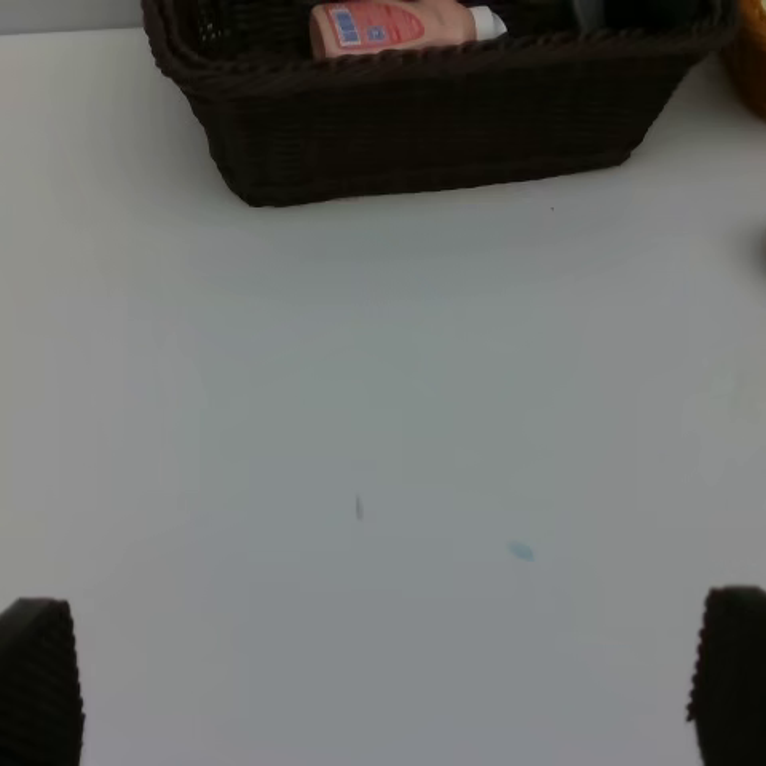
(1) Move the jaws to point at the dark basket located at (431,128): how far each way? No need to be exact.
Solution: Translate 4 cm right and 0 cm up.
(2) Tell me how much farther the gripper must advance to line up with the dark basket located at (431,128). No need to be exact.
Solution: Close to 42 cm.
